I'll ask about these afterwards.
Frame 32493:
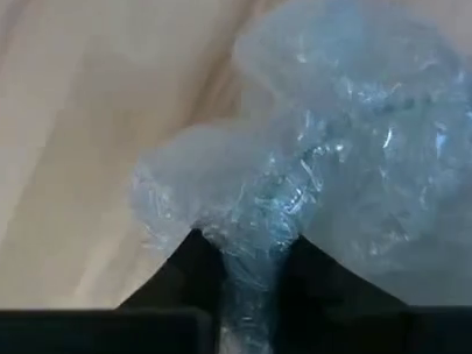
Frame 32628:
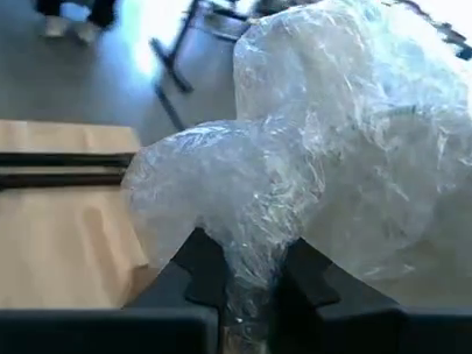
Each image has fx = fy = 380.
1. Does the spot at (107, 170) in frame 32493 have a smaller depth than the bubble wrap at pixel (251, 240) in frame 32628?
no
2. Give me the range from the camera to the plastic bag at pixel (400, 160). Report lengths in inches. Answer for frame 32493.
4.6 inches
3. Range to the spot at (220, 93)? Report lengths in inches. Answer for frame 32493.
6.7 inches
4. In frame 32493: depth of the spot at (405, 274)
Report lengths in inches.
4.8 inches
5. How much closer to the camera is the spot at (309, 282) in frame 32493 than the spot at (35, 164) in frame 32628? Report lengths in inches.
22.7 inches
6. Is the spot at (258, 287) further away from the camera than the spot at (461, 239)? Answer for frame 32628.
no
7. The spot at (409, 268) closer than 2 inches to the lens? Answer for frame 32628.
no
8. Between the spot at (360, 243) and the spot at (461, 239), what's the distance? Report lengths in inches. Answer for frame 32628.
1.5 inches
